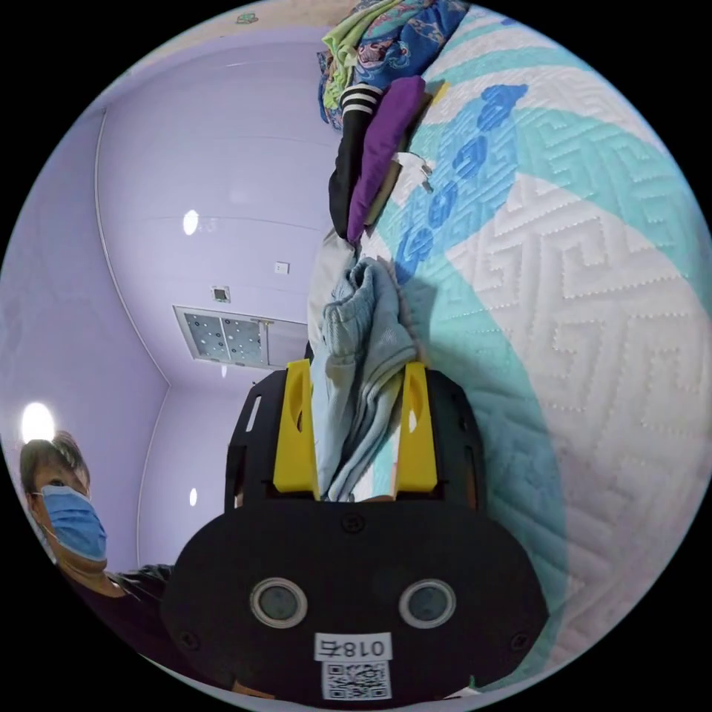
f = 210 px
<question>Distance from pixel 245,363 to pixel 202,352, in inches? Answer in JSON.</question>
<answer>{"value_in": 21.5}</answer>
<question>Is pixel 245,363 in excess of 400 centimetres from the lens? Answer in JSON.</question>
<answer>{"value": false}</answer>
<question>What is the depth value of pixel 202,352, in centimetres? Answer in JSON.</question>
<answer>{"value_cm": 199.7}</answer>
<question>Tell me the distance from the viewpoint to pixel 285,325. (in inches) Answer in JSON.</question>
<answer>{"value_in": 70.9}</answer>
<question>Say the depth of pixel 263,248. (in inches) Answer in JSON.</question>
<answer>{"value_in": 47.3}</answer>
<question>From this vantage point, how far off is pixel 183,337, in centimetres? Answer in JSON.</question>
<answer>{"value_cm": 176.5}</answer>
